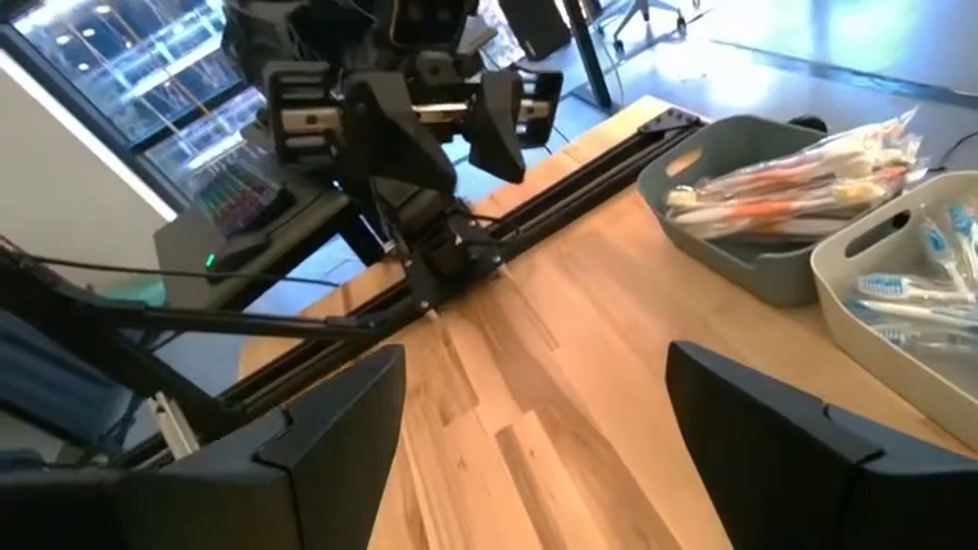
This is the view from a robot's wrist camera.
Q: What advance is still needed to bring the fingertips level with the toothbrush at (880, 284) in cm? No need to be exact. Tell me briefly.
A: Looks like 24 cm.
Q: so is the toothbrush at (880, 284) left of the tool tip or what
True or false?
A: False.
